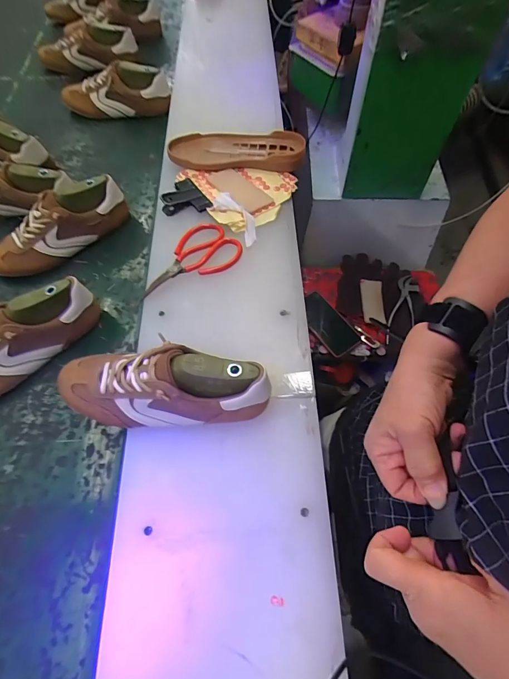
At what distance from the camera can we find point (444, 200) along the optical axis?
804 mm

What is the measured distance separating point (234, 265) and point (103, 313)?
245 mm

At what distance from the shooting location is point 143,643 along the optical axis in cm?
36.4

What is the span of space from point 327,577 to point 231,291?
393 mm

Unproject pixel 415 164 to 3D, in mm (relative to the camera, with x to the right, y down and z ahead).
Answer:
(321, -349, 730)

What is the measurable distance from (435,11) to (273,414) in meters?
0.593

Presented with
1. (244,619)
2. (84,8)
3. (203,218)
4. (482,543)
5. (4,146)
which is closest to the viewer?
(482,543)

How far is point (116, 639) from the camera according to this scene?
1.196 ft

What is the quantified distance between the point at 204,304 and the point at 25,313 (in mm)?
257

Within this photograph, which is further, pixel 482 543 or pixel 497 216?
pixel 497 216

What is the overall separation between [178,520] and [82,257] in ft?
1.663

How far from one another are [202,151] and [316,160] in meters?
0.303

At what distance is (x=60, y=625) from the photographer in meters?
0.408

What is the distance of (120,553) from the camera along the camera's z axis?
1.310 feet

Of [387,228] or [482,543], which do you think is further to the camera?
[387,228]

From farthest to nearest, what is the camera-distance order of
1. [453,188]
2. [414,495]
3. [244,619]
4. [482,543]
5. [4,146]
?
[453,188], [4,146], [244,619], [414,495], [482,543]

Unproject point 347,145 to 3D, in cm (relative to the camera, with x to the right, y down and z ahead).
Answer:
(19.7, -41.2, 77.7)

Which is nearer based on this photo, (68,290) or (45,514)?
(45,514)

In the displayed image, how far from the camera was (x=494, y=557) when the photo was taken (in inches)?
8.12

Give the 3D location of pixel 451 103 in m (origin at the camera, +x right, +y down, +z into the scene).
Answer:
(0.339, -0.405, 0.629)

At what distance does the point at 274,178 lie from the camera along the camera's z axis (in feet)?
2.254

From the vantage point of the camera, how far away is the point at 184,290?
56.1 cm

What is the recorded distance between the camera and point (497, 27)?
1.742 feet
